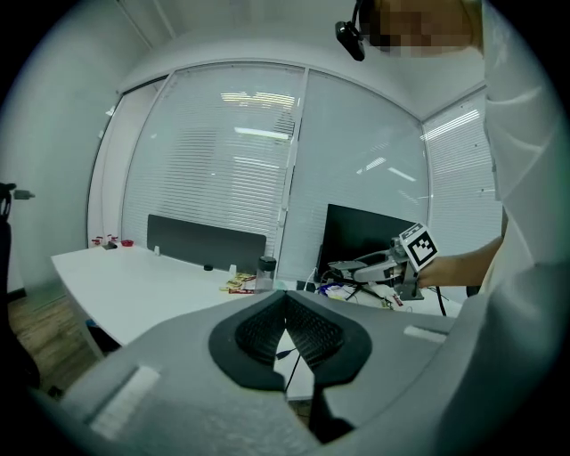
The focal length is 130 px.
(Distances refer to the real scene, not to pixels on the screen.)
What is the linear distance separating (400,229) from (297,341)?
2.820ft

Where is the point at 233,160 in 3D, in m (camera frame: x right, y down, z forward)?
(-0.309, -0.397, 0.747)

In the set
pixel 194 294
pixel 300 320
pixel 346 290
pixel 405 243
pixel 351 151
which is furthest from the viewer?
pixel 351 151

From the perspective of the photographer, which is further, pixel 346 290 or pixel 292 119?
pixel 292 119

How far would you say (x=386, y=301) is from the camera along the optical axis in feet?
1.874

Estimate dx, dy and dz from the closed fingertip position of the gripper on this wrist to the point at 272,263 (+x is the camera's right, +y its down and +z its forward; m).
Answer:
(-0.053, 0.084, 0.365)

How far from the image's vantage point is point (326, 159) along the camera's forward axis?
2.543 ft

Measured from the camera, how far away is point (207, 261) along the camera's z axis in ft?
2.338

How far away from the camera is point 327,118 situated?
76.9 centimetres

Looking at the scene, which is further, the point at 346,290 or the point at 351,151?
the point at 351,151

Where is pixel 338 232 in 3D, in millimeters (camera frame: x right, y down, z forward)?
(270, 37, 635)

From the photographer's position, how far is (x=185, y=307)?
0.366 meters

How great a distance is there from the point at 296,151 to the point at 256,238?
22.50 inches

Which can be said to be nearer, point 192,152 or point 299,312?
point 299,312

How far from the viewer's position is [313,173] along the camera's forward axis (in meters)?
0.773

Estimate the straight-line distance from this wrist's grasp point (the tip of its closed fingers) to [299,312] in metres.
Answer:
0.029

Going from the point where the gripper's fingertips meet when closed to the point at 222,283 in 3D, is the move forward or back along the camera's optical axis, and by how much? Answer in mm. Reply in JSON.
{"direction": "forward", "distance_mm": 481}

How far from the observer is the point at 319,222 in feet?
2.559

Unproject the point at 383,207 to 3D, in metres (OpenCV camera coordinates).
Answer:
(0.686, -0.121, 0.804)

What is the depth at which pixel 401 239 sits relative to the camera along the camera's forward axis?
23.9 cm

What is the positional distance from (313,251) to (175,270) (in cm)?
78.7

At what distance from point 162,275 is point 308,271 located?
0.794 meters

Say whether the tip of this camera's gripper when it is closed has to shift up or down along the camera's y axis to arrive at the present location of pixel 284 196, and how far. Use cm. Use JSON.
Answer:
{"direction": "up", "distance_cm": 22.0}

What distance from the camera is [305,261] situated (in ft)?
2.561

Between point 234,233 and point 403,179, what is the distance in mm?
1273

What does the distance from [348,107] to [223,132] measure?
0.947 metres

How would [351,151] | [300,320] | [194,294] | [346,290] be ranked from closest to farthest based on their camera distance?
[300,320] → [194,294] → [346,290] → [351,151]
